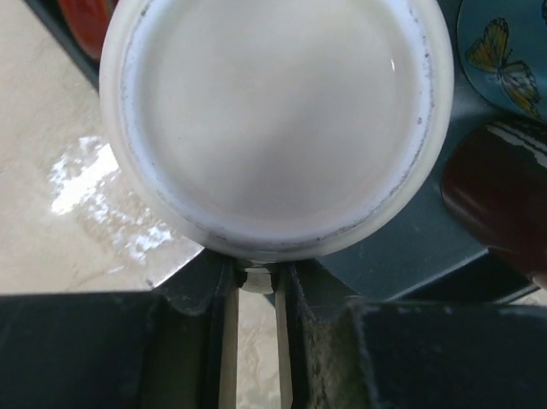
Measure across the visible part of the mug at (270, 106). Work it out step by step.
Real span ~ 7.8 cm
Opposite edges: (102, 106), (450, 106)
Span in pixels = 450 - 102 = 348 px
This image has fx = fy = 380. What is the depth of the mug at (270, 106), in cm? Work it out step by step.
Depth = focal length * real span / span in pixels = 380 * 7.8 / 348 = 8.5 cm
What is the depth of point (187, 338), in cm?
4.8
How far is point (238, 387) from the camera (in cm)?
25.4
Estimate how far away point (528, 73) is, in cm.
12.6
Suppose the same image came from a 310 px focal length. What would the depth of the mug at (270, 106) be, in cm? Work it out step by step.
Depth = focal length * real span / span in pixels = 310 * 7.8 / 348 = 6.9 cm
